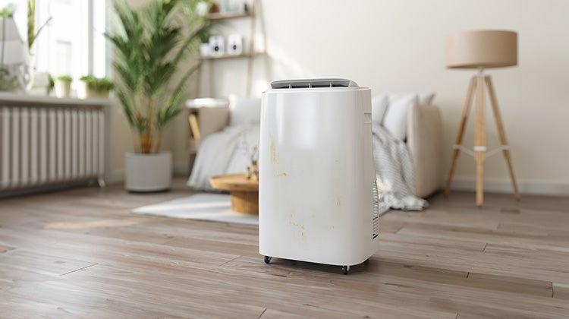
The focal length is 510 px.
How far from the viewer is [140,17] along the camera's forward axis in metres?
4.32

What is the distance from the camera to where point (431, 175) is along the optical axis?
3391mm

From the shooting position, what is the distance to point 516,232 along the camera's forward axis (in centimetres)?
233

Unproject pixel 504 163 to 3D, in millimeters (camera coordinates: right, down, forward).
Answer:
(1644, 31, 3832)

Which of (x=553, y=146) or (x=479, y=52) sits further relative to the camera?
(x=553, y=146)

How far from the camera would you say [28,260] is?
183 cm

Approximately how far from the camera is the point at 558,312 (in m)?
1.32

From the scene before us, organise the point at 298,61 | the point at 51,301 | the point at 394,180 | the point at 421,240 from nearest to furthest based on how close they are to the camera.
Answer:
the point at 51,301, the point at 421,240, the point at 394,180, the point at 298,61

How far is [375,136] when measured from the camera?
324 centimetres

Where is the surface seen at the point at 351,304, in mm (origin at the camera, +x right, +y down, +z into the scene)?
(182, 393, 1391)

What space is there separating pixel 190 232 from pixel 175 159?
2.85 metres

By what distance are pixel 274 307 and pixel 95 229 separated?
52.5 inches

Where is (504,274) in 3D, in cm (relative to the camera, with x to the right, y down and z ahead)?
(72, 38, 167)

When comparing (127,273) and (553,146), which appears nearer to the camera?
(127,273)

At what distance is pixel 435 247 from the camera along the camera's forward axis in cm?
204

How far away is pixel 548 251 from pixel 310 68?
2.85 meters

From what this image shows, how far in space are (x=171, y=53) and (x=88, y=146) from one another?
1.41m

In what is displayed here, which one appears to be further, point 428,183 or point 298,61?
point 298,61

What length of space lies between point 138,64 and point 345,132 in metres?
2.51

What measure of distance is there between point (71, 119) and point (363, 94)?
2.79m

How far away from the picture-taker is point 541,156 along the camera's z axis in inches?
146

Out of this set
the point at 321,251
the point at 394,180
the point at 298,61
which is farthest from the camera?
the point at 298,61

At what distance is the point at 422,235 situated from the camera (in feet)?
7.46
